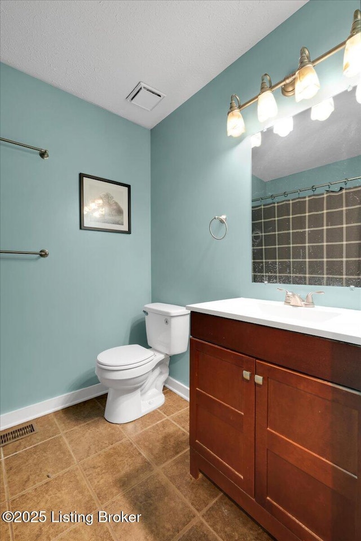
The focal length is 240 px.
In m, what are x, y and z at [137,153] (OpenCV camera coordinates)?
(-0.41, -1.13, 2.34)

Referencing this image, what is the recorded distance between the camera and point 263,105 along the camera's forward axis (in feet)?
4.30

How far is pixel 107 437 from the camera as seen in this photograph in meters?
1.57

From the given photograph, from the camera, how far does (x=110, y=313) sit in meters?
2.18

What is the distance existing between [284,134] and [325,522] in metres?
1.67

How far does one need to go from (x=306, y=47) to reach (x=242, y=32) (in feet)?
1.35

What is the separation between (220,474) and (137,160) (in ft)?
7.94

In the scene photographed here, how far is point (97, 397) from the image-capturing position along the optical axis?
2.06 meters

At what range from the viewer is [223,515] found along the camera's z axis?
108cm

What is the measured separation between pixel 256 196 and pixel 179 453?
1.61 m

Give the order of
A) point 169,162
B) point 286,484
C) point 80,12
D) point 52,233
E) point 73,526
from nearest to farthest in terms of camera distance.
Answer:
point 286,484, point 73,526, point 80,12, point 52,233, point 169,162

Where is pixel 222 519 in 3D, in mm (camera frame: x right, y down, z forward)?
(182, 1084, 1057)

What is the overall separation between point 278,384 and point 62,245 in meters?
1.74

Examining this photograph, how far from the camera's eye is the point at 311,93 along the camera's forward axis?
1.15 metres

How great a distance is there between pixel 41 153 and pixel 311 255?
192cm

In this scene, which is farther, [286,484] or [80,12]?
[80,12]

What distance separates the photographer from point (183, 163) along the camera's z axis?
205 centimetres

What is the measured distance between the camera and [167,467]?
133cm

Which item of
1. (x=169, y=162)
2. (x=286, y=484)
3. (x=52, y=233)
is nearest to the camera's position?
(x=286, y=484)

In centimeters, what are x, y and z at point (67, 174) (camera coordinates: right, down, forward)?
(-89, -76, 192)

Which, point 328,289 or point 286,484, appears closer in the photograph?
point 286,484

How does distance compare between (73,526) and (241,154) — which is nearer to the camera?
(73,526)

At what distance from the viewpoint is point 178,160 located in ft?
6.86
